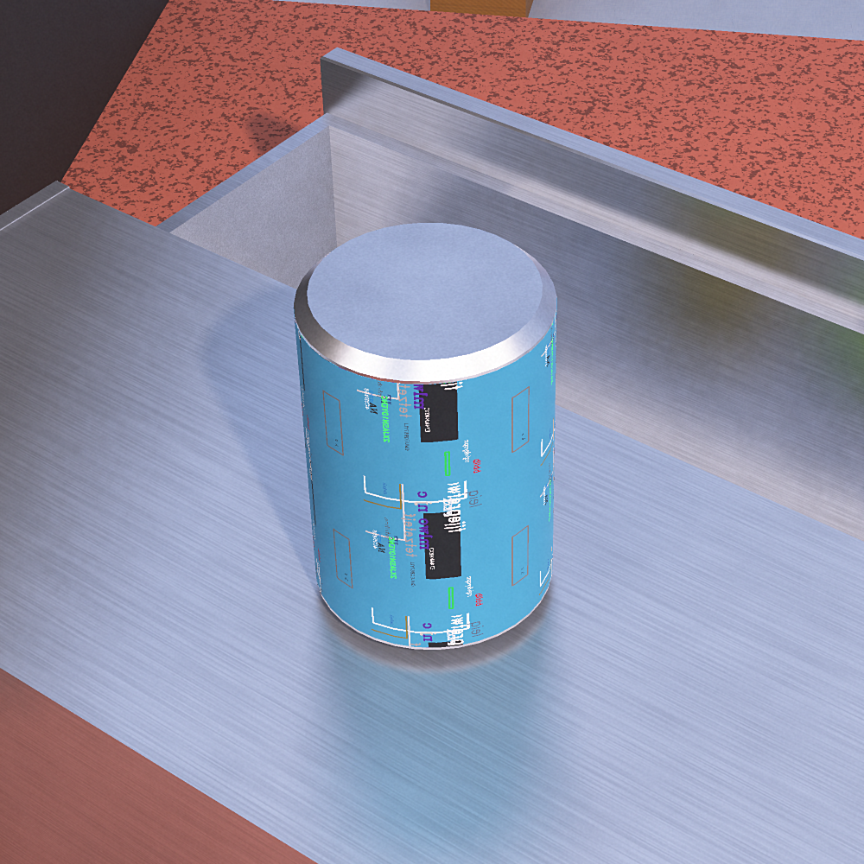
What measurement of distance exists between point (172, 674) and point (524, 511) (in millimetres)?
117

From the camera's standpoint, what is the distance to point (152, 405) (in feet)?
2.36

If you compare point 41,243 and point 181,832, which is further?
point 41,243

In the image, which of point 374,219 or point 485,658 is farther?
point 374,219

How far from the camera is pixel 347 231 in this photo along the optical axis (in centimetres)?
96.3

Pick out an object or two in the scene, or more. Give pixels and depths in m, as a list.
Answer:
- can [429, 432]: 0.565 m

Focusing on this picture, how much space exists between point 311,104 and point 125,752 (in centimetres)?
65.7

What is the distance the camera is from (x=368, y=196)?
0.94m

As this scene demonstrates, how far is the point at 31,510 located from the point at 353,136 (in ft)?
1.01

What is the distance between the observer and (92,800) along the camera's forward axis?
633 millimetres

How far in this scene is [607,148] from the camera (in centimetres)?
85.8

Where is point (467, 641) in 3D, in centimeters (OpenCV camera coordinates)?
(1.1, 6.3, 61.9)

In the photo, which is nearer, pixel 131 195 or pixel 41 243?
pixel 41 243

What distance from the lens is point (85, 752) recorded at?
0.62 m

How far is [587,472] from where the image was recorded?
0.69 m

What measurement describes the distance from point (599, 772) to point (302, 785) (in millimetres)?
84

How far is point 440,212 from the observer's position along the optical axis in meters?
0.92

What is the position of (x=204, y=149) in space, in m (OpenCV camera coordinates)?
(-0.128, -0.159, 1.160)
